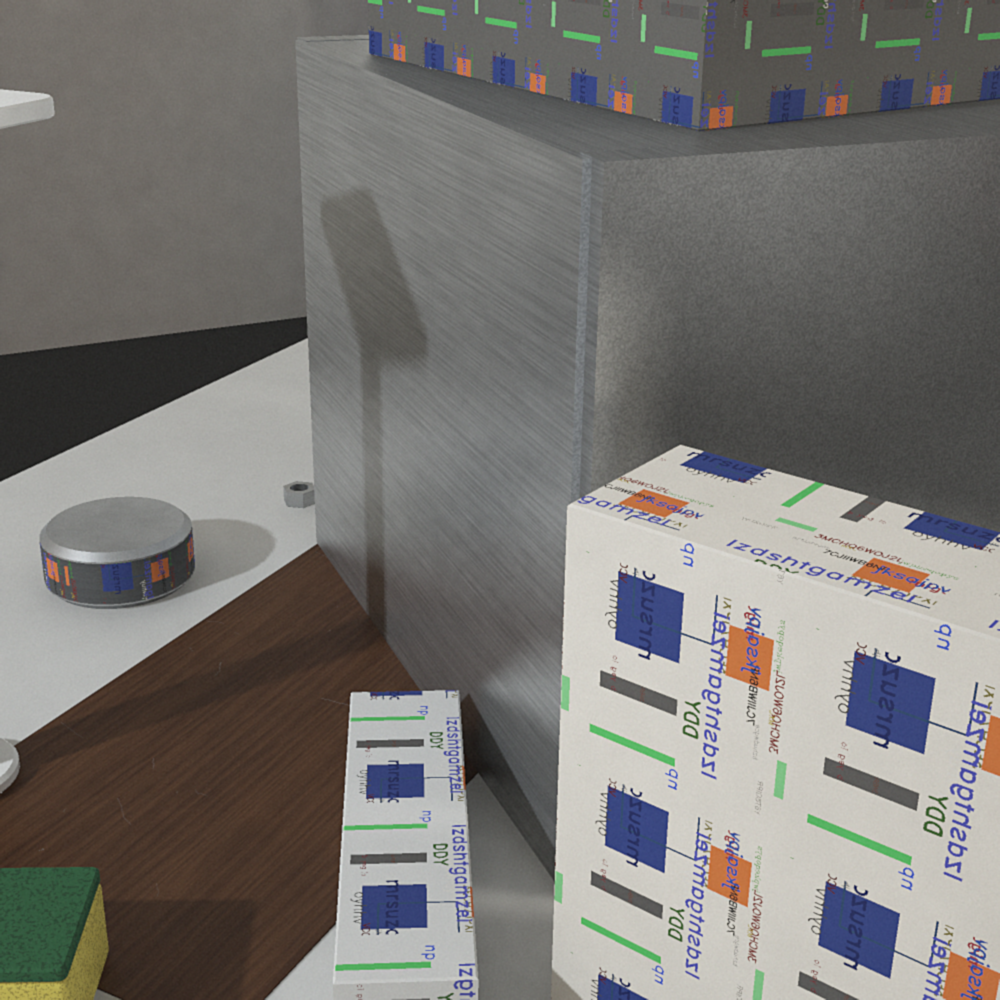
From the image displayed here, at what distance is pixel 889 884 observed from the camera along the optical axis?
0.424m

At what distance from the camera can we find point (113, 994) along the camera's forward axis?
54.2 centimetres

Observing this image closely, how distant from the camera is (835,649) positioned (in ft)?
1.345

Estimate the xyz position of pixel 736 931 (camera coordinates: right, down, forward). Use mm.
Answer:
(75, 137, 466)

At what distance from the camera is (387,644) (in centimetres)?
78.5

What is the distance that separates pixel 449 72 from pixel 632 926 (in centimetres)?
38.7

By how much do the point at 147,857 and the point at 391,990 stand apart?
0.539ft

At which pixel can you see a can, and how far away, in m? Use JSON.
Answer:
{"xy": [117, 552], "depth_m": 0.807}

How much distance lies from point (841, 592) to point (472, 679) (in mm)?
288

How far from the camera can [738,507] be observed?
1.487 feet

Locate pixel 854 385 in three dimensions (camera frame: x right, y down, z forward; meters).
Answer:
(0.133, -0.043, 0.552)

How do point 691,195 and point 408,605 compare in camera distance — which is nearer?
point 691,195

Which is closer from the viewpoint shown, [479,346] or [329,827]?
[479,346]

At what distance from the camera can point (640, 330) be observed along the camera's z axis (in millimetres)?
507

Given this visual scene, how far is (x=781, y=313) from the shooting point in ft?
1.730

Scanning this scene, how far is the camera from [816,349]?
539mm

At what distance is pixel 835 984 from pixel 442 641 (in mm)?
293

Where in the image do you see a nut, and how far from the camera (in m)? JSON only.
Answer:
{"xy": [299, 494], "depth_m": 0.946}

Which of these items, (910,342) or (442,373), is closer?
(910,342)
